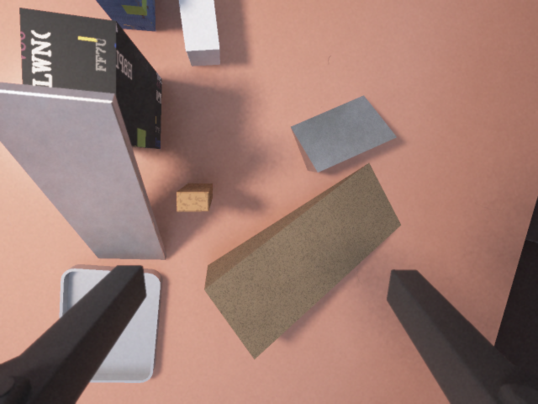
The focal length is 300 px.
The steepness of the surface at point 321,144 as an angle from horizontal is 36 degrees.
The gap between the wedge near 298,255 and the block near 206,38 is 15 centimeters.
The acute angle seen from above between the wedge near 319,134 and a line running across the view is 23 degrees.
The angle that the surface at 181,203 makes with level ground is 2 degrees.
